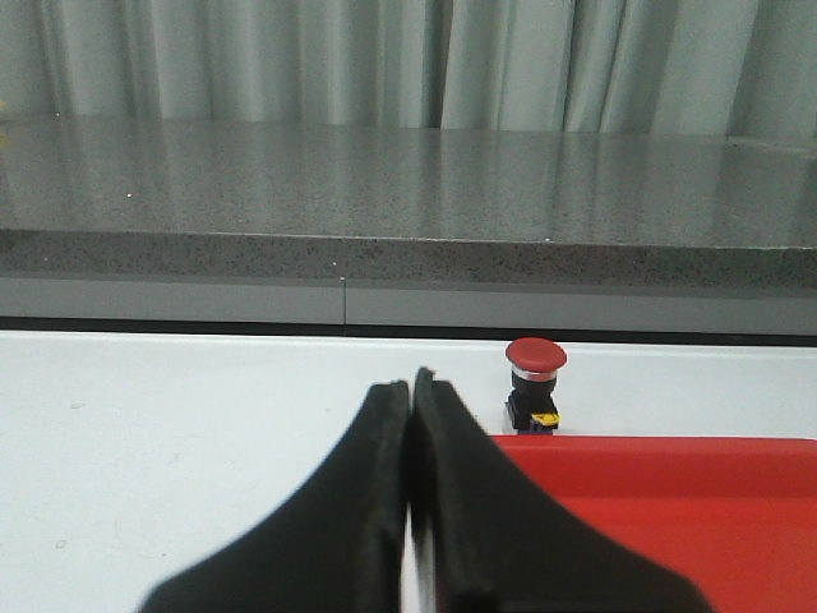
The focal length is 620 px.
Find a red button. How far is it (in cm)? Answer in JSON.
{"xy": [531, 354], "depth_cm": 40.6}
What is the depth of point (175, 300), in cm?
57.0
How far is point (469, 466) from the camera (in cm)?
8.6
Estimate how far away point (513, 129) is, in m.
1.081
